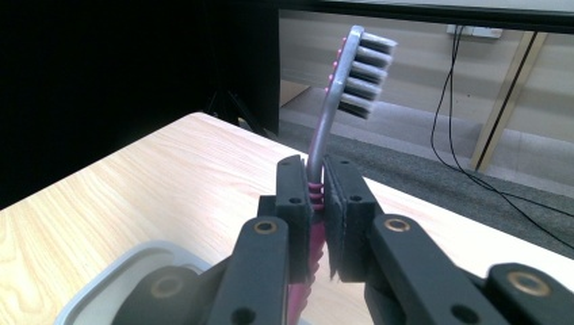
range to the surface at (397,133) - 164.7 cm
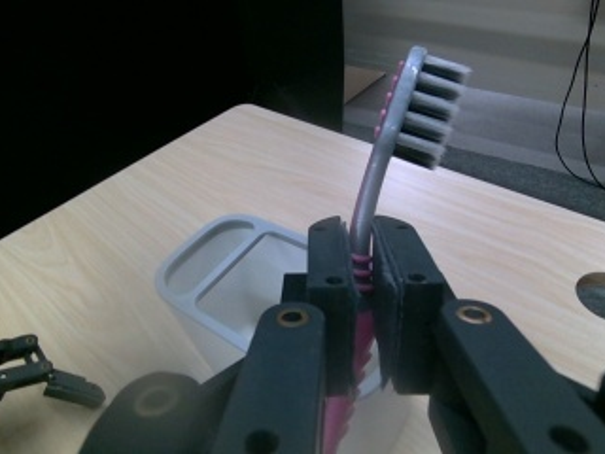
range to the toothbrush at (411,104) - 10.2 cm
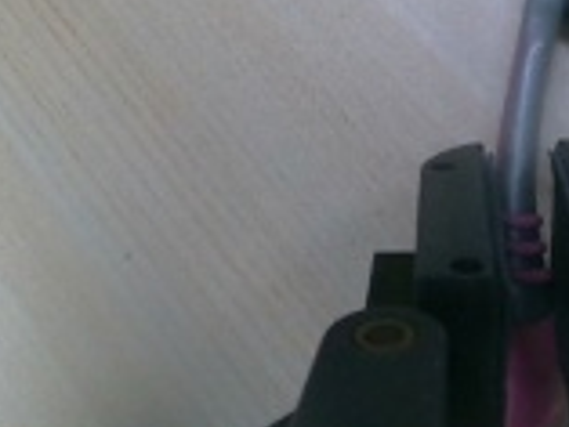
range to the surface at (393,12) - 11.7 cm
